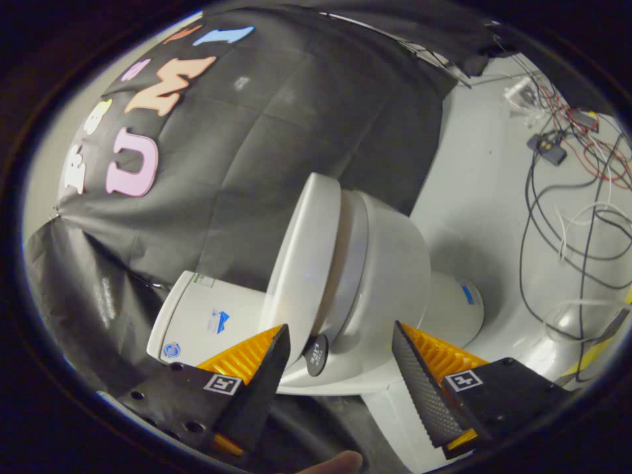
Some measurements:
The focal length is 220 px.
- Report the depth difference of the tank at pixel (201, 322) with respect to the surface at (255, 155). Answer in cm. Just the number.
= -19.5
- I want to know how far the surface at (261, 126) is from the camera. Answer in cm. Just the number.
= 58.6
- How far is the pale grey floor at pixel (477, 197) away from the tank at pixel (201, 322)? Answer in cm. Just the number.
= 79.7
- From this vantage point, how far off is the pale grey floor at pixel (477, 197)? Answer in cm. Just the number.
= 45.0
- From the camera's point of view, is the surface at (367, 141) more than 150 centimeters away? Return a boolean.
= False
